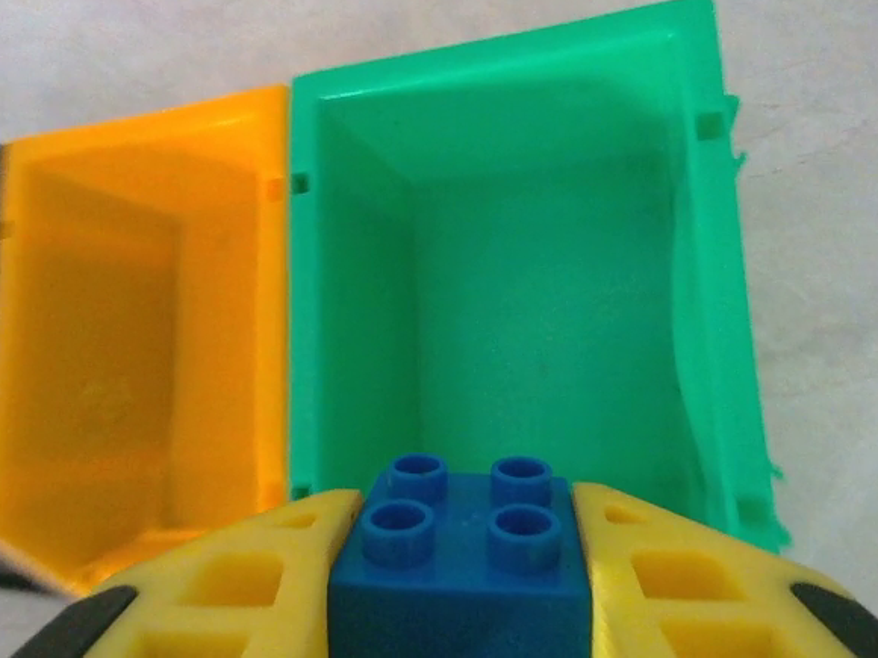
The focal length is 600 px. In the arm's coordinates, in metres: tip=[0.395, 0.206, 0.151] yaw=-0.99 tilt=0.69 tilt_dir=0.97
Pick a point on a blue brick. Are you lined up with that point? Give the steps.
Blue brick: at (463, 589)
Where the gripper would land if lowered vertically: (458, 521)
Error right in the picture ≈ 0.009 m
Error up in the picture ≈ -0.002 m
Picture right, in the arm's axes = (cos(yaw), sin(yaw)) = (cos(-0.99), sin(-0.99)) = (0.549, -0.836)
Picture up, in the arm's axes = (-sin(yaw), cos(yaw)) = (0.836, 0.549)
Move = error right × picture right + error up × picture up = 0.009 × (0.549, -0.836) + (-0.002) × (0.836, 0.549) = (0.003, -0.009) m
New position = tip + move = (0.395, 0.206) + (0.003, -0.009) = (0.398, 0.197) m
Distance to move = √(0.003² + (-0.009)²) = 0.009 m
Lined up (within 0.02 m)? 0.009 < 0.02, so yes
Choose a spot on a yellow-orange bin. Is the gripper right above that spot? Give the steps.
Yellow-orange bin: at (133, 415)
Where the gripper would land if lowered vertically: (458, 521)
Error right in the picture ≈ -0.177 m
Error up in the picture ≈ 0.012 m
Picture right, in the arm's axes = (cos(yaw), sin(yaw)) = (cos(-0.99), sin(-0.99)) = (0.549, -0.836)
Picture up, in the arm's axes = (-sin(yaw), cos(yaw)) = (0.836, 0.549)
Move = error right × picture right + error up × picture up = -0.177 × (0.549, -0.836) + 0.012 × (0.836, 0.549) = (-0.087, 0.155) m
New position = tip + move = (0.395, 0.206) + (-0.087, 0.155) = (0.308, 0.361) m
Distance to move = √((-0.087)² + 0.155²) = 0.178 m
Lined up (within 0.02 m)? 0.178 ≥ 0.02, so no
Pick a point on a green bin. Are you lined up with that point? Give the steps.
Green bin: at (518, 276)
Where the gripper would land if lowered vertically: (458, 521)
Error right in the picture ≈ -0.015 m (measured parallel to the ground, though from here the point appears right of the landing spot)
Error up in the picture ≈ 0.065 m
Picture right, in the arm's axes = (cos(yaw), sin(yaw)) = (cos(-0.99), sin(-0.99)) = (0.549, -0.836)
Picture up, in the arm's axes = (-sin(yaw), cos(yaw)) = (0.836, 0.549)
Move = error right × picture right + error up × picture up = -0.015 × (0.549, -0.836) + 0.065 × (0.836, 0.549) = (0.046, 0.048) m
New position = tip + move = (0.395, 0.206) + (0.046, 0.048) = (0.441, 0.254) m
Distance to move = √(0.046² + 0.048²) = 0.066 m
Lined up (within 0.02 m)? 0.066 ≥ 0.02, so no
